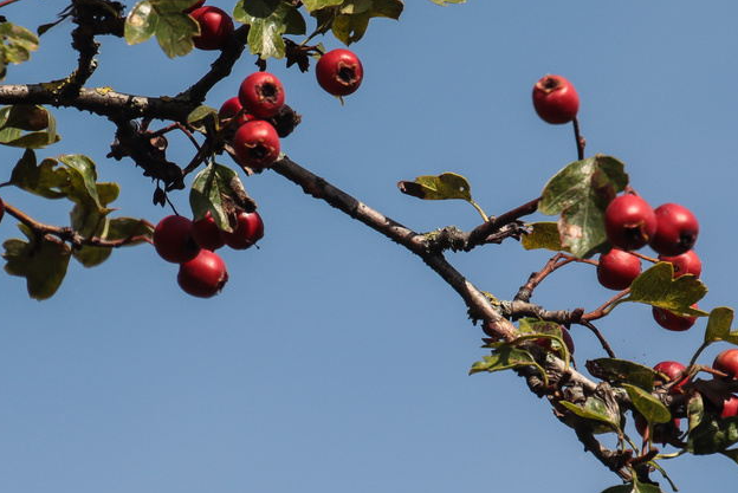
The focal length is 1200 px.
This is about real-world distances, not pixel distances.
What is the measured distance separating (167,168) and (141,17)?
46 centimetres

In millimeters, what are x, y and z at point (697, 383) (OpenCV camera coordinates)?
(923, 383, 3431)

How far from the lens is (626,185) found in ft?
10.4

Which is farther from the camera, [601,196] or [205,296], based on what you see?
[205,296]

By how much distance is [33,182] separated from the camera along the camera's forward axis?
3396mm

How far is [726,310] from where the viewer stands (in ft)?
11.4

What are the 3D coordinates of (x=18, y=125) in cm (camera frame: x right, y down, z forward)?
(-101, -35, 342)

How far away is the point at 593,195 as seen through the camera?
10.4ft

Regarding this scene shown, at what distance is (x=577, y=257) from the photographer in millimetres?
3162

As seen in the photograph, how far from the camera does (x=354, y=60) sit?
11.4 feet

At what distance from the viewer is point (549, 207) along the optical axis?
3157 mm

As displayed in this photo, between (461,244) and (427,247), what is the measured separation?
0.11m

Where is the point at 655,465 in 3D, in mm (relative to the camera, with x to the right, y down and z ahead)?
(800, 607, 3419)

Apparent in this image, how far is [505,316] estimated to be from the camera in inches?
139

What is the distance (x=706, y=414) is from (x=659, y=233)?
20.5 inches

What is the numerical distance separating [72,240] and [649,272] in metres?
1.66

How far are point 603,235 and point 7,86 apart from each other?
165 cm

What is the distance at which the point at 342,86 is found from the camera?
349 centimetres

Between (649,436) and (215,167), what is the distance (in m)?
1.45
